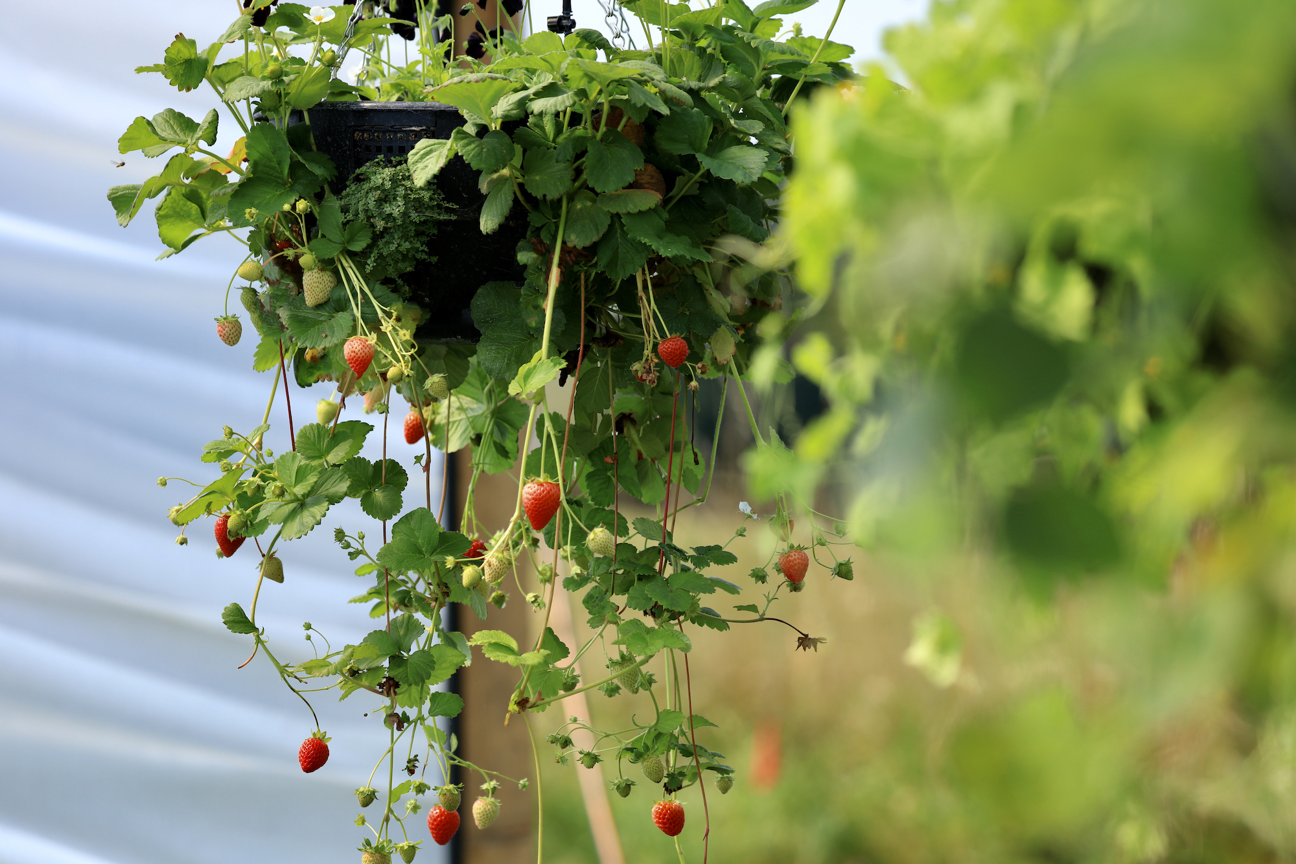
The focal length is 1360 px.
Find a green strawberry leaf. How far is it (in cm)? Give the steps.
Pixel: (473, 93)
Opposite edges: (429, 95), (517, 89)
Apparent size = √((517 - 429)² + (95 - 89)²) = 88 px
True size ≈ 5.5 cm
Depth = focal length · true size / apparent size = 1360 · 5.5 / 88 = 85.0 cm
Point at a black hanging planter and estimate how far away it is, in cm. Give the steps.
Pixel: (457, 187)
Opposite edges: (361, 102), (478, 338)
Apparent size = √((478 - 361)² + (338 - 102)²) = 263 px
True size ≈ 17.9 cm
Depth = focal length · true size / apparent size = 1360 · 17.9 / 263 = 92.6 cm
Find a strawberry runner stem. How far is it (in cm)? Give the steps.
Pixel: (286, 396)
Opposite edges: (278, 340), (294, 452)
Apparent size = √((294 - 278)² + (452 - 340)²) = 113 px
True size ≈ 7.5 cm
Depth = focal length · true size / apparent size = 1360 · 7.5 / 113 = 90.3 cm
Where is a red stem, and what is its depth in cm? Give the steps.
Pixel: (385, 522)
Opposite edges: (387, 397), (387, 630)
Apparent size = 630 - 397 = 233 px
True size ≈ 16.2 cm
Depth = focal length · true size / apparent size = 1360 · 16.2 / 233 = 94.6 cm
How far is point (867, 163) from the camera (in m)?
0.429
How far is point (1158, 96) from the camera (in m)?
0.378
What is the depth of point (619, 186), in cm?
85.0
